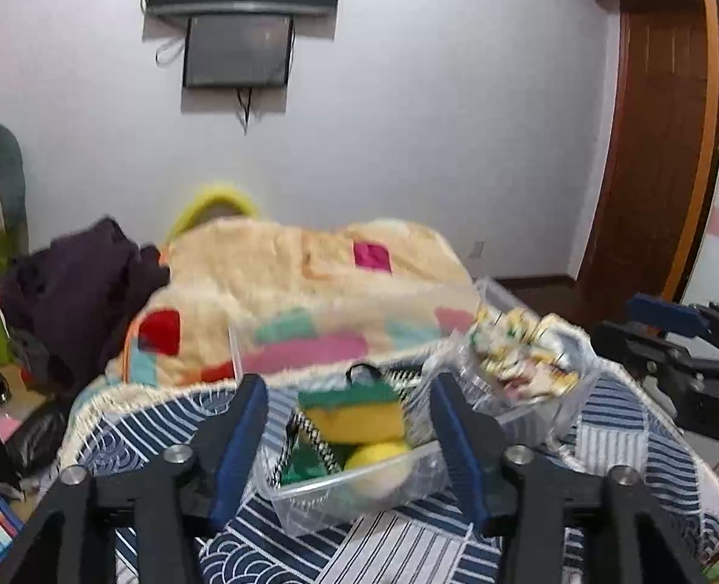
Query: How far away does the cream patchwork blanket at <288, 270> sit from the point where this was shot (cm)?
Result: Around 71.7cm.
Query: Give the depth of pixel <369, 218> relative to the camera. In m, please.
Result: 1.650m from the camera.
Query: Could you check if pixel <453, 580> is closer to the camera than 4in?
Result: no
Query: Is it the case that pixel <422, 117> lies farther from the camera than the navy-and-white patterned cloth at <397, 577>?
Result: yes
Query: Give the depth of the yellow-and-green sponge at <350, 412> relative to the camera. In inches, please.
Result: 8.5in.
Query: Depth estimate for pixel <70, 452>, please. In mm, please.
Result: 243mm.
